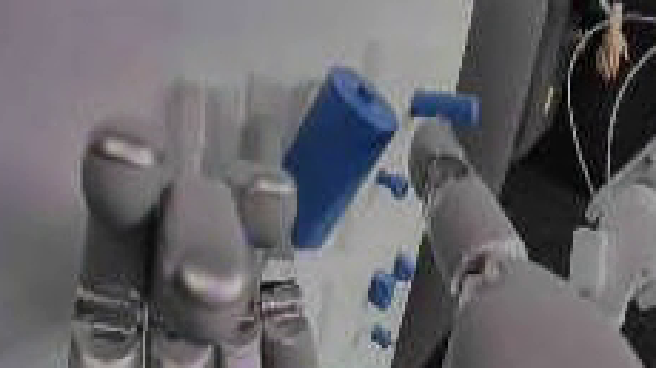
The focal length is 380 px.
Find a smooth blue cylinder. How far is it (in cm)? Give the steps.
Pixel: (346, 124)
Edge pixels: (294, 139), (362, 181)
Span in pixels = √((362 − 294)² + (181 − 139)²) = 80 px
Actual span ≈ 3.3 cm
Distance from the camera = focal length × actual span ÷ span in pixels = 380 × 3.3 ÷ 80 = 15.7 cm
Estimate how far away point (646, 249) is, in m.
0.277
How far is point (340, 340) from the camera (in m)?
0.298
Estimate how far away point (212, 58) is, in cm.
13.0
